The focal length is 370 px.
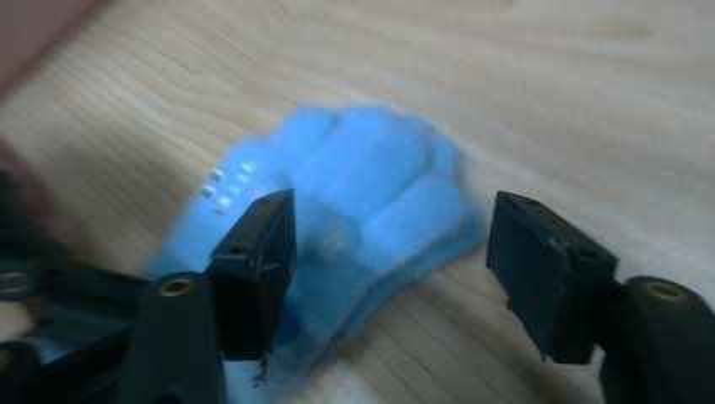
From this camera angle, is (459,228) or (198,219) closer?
(459,228)

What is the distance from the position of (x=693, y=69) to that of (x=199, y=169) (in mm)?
184

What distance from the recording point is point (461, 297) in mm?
110

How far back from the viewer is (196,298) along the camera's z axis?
62 millimetres

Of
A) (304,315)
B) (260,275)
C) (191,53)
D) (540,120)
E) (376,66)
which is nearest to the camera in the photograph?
(260,275)

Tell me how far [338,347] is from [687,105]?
133 mm

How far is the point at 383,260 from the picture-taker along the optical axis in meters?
0.107

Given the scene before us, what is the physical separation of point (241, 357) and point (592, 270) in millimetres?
68

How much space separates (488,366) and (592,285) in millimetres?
48

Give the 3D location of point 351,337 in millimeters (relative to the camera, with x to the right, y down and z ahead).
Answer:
(-2, 42, 112)

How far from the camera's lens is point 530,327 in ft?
0.257

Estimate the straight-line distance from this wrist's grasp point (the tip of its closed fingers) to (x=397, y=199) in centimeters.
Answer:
0.8

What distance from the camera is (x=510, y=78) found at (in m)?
0.136

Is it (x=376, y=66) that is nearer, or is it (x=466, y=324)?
(x=466, y=324)

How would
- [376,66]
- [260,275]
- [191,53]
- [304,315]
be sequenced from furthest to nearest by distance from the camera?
[191,53] → [376,66] → [304,315] → [260,275]

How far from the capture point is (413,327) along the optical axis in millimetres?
110

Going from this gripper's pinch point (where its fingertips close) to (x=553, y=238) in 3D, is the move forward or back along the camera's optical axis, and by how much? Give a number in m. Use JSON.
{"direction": "back", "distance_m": 0.042}

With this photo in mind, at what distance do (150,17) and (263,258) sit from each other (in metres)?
0.212

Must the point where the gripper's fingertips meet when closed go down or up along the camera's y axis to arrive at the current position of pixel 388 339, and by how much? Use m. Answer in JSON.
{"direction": "down", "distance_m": 0.035}

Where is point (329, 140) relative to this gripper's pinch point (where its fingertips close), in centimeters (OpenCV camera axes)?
(-1.8, -2.8, 1.4)

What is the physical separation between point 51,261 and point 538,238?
4.75 inches

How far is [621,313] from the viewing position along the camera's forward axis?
2.45 inches

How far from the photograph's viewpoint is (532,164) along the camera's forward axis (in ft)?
0.396

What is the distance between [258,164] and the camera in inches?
5.12

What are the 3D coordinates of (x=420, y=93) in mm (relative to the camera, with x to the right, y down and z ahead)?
(25, -42, 143)

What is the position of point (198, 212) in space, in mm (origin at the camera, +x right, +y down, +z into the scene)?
(-57, 4, 132)

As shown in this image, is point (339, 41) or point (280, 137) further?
point (339, 41)
